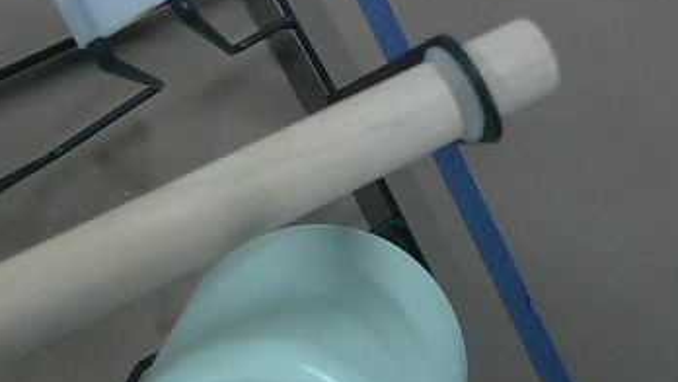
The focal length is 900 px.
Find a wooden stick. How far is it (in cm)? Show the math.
Position in the image: (123, 240)
Endpoints: (72, 228), (111, 309)
Size in the image = sqrt((111 - 72)^2 + (309 - 228)^2) = 90 px
Real size ≈ 1.3 cm
Distance from the camera = focal length * real size / size in the image = 900 * 1.3 / 90 = 13.0 cm
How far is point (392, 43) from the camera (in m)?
0.330
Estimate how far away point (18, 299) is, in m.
0.132
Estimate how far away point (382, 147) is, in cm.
14.1
